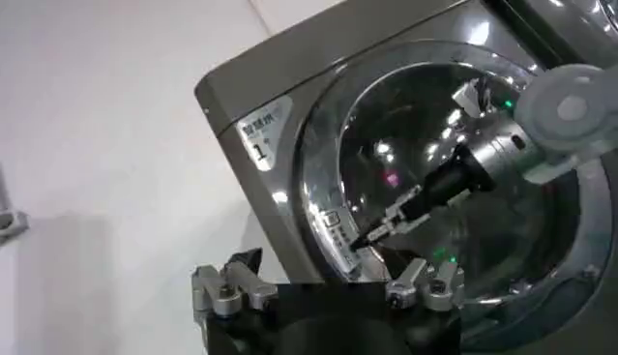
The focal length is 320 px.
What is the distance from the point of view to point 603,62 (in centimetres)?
67.2

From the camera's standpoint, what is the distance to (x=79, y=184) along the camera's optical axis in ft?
4.457

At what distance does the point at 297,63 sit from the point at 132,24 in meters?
1.380

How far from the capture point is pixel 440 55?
61.1 centimetres

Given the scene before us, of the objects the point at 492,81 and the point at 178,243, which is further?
the point at 178,243

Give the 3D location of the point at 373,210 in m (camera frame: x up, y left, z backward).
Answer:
(-0.065, -0.128, -0.631)

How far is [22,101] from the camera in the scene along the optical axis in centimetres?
148.3

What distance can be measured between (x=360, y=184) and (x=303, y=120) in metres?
0.171

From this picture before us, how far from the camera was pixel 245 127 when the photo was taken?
63.5 centimetres

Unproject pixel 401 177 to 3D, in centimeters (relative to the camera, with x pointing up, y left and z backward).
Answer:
(0.0, -19.1, -65.7)

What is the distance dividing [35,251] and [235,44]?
124.1 centimetres

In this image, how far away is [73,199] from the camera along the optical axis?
133.7 centimetres

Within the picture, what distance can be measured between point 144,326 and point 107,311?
6.15 inches

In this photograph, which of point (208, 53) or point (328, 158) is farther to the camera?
point (208, 53)

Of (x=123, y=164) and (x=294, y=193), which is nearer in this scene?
(x=294, y=193)

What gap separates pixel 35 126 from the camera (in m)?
1.443

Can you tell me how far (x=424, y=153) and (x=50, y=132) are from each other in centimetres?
160.8

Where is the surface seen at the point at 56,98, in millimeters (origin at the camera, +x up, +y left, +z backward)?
(370, 1179, -1489)

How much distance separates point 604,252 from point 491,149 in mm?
412

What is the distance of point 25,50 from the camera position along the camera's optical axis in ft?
5.150

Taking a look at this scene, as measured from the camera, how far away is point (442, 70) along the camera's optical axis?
2.012 ft
